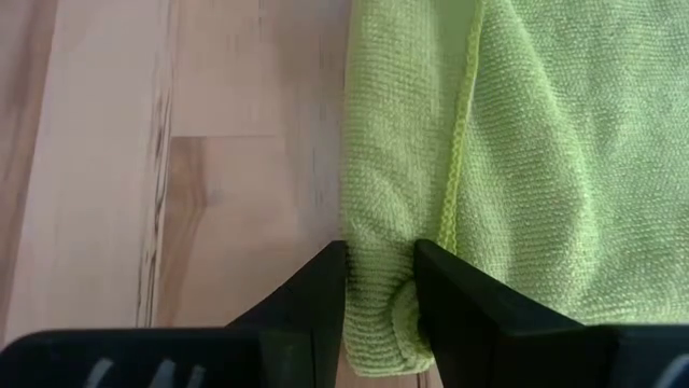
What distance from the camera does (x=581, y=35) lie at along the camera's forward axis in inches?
5.14

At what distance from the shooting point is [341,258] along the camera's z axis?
9.2 cm

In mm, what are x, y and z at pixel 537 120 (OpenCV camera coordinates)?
(64, -25, 117)

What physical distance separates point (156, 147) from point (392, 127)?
0.079 metres

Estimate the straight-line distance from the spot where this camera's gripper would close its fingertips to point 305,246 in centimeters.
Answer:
2.5

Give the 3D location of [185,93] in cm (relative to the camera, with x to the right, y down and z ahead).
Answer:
(-5.6, -3.5, 12.0)

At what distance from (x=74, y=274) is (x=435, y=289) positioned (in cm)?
10.9

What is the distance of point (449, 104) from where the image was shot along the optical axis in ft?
0.391

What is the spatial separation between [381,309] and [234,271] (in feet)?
0.155

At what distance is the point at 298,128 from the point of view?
0.392ft

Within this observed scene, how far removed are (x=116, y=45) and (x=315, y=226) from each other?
0.096m

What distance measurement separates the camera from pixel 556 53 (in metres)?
0.129

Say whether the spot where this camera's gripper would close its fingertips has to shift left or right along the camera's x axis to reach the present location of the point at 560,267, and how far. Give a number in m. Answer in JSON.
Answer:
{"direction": "right", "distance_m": 0.055}

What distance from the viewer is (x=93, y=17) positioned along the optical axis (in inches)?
4.87

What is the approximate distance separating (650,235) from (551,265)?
40 mm

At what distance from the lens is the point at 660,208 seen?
118 mm

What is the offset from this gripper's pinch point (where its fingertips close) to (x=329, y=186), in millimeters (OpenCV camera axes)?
(-17, -21, 7)

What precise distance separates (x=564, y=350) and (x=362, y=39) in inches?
4.25

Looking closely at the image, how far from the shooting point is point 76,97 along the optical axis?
11.8cm

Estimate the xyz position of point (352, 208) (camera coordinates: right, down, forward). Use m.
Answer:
(0.001, 0.004, 0.108)

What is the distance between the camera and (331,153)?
11.9 cm
